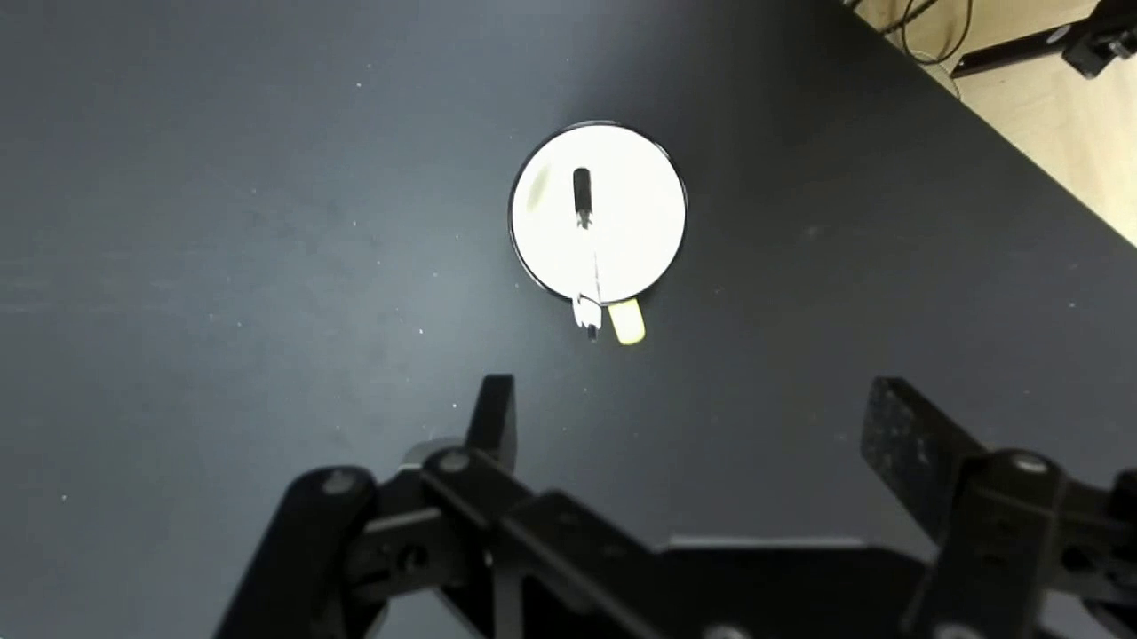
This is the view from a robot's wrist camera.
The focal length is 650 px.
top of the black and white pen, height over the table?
4.1 inches
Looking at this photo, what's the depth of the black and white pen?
13.4 inches
